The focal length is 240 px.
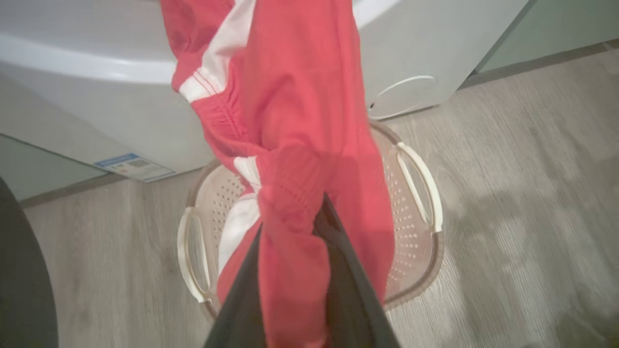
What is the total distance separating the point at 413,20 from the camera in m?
0.241

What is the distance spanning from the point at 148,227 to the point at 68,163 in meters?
0.184

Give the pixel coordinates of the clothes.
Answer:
[300, 96]

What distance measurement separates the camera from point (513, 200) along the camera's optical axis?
0.418m

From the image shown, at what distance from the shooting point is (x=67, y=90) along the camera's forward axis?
217 mm

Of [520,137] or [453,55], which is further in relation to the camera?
[520,137]

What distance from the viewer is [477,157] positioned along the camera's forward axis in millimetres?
447

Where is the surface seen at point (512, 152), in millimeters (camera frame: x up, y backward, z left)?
(59, -443, -390)

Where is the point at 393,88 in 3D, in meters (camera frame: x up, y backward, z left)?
(0.143, -0.354, -0.125)

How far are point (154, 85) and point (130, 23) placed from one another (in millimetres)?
58

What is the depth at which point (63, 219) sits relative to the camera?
516 mm

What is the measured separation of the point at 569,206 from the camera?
1.326 ft

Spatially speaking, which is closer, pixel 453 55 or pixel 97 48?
pixel 97 48

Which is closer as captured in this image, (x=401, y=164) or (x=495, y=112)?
(x=401, y=164)

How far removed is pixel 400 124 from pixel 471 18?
236 millimetres

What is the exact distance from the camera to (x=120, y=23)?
0.192 meters

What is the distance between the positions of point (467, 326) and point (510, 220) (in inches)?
7.85

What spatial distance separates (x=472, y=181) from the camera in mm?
437
